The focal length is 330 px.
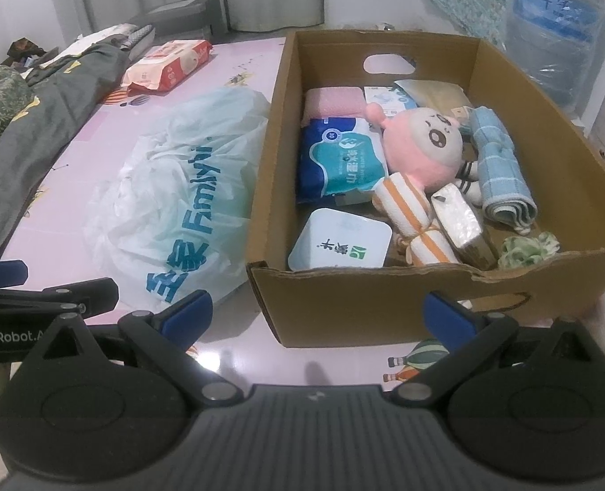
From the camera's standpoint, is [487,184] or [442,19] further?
[442,19]

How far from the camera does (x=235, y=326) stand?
303 millimetres

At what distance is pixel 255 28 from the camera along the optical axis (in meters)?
2.046

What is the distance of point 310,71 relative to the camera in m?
0.452

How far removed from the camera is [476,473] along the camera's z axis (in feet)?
0.118

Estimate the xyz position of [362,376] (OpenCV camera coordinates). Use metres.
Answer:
(0.050, 0.112, 0.264)

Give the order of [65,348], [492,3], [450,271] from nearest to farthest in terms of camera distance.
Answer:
[65,348] → [450,271] → [492,3]

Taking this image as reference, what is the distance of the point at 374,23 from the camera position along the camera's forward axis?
5.874ft

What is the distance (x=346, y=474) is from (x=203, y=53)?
803 mm

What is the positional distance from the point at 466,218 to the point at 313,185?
0.510 ft

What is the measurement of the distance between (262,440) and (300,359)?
0.243 metres

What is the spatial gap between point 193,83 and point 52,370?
71.8 cm

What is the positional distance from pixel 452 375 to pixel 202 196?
0.262 m

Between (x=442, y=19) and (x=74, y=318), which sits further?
(x=442, y=19)

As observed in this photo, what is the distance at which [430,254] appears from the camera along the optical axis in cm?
26.6

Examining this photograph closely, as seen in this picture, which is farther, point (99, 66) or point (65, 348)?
point (99, 66)

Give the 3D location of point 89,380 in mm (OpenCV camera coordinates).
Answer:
(-45, 29, 55)

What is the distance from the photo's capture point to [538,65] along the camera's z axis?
1.736 ft

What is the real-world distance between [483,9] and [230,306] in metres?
1.429

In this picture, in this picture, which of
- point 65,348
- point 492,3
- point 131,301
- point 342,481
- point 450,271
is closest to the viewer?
point 342,481

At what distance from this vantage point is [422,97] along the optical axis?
432 mm

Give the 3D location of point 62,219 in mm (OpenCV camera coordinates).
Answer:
(-374, -34, 417)

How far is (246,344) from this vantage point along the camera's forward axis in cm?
29.2
